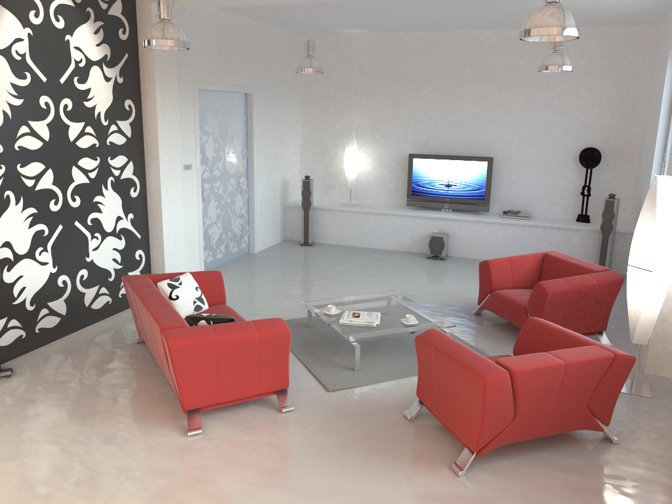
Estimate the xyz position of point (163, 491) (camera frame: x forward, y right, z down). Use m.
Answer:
(3.45, -1.02, 1.42)

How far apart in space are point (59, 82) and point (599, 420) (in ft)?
17.5

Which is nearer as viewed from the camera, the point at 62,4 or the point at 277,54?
the point at 62,4

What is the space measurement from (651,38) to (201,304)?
7.32 metres

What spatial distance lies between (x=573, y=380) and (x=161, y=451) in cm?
272

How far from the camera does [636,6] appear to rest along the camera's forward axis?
690 centimetres

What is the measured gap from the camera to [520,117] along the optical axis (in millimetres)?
9113

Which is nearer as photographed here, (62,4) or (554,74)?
(62,4)

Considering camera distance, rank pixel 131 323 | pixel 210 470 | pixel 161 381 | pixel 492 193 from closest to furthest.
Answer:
pixel 210 470 < pixel 161 381 < pixel 131 323 < pixel 492 193

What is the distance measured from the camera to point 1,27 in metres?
4.79

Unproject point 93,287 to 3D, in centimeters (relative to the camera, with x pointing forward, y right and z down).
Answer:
(606, -253, 37)

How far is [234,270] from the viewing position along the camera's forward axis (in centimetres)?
830

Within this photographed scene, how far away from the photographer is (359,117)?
1003 cm

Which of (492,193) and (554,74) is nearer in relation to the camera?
(554,74)

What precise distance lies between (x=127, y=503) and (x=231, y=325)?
52.6 inches

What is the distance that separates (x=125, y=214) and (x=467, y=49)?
19.4ft

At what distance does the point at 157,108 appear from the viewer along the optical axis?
643 cm

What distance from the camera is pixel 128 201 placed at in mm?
6424

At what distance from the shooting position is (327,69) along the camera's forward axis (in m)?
10.1

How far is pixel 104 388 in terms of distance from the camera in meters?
4.71

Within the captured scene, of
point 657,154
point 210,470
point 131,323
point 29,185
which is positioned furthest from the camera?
point 657,154

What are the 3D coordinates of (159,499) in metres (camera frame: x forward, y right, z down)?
(3.38, -1.02, 1.44)

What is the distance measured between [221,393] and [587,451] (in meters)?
2.57
